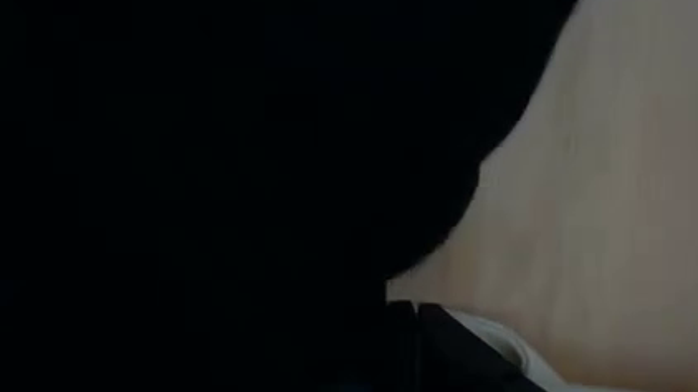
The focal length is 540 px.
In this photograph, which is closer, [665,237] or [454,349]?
[454,349]

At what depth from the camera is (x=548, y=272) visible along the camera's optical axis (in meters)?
0.171

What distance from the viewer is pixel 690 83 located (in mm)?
171

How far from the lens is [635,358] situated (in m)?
0.176

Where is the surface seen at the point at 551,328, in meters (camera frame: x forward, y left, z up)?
(0.172, -0.068, -0.044)

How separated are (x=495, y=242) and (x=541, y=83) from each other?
5.1cm

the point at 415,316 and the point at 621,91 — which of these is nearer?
the point at 415,316

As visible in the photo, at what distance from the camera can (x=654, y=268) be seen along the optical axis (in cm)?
17.6

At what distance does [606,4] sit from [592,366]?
11.7cm

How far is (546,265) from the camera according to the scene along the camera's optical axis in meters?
0.171

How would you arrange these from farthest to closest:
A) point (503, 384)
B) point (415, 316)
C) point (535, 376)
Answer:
point (535, 376), point (415, 316), point (503, 384)

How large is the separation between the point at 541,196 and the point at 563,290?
0.108 feet

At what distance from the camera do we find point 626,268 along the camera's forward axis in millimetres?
174

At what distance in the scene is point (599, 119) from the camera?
16.8 centimetres

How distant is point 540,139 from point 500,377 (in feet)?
0.368

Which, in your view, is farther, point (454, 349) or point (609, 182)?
point (609, 182)

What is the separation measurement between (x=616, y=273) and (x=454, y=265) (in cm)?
5.8

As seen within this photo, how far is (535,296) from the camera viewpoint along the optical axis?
0.560 feet

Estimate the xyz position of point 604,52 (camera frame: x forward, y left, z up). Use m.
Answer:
(0.167, -0.080, 0.045)

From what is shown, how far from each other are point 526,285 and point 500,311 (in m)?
0.012

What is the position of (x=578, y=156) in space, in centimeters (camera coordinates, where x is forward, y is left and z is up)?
(16.9, -7.3, 1.3)

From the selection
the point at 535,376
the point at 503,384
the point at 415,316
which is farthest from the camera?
the point at 535,376

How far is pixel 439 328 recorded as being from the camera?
9.0 cm
